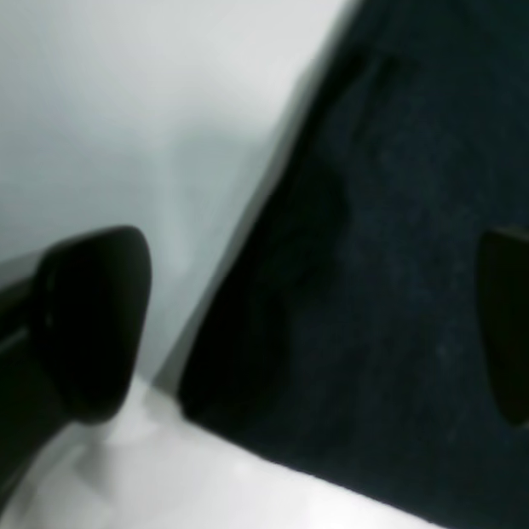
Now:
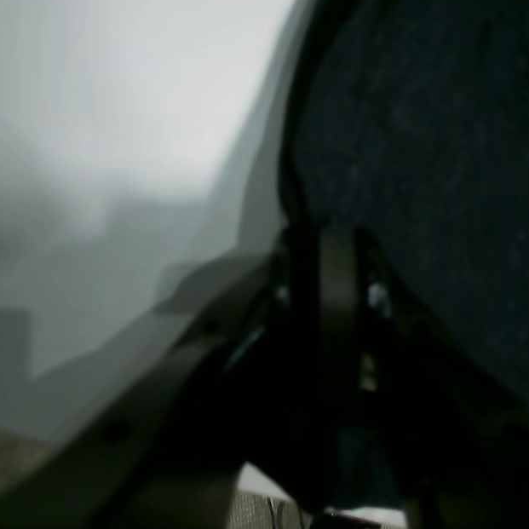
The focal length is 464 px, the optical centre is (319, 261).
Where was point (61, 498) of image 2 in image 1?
on the gripper
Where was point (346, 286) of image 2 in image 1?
moved
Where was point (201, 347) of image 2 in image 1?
on the gripper
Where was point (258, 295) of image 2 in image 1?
on the gripper
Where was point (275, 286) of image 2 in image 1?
on the gripper
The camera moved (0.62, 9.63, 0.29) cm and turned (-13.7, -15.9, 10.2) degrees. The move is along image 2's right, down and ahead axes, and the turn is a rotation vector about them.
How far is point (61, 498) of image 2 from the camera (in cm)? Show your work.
In image 1: it moves with the camera, so can't triangulate
Depth by eye ≈ 5.2 cm
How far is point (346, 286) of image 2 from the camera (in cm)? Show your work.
In image 1: it moved, so can't triangulate
Depth by eye ≈ 10.0 cm
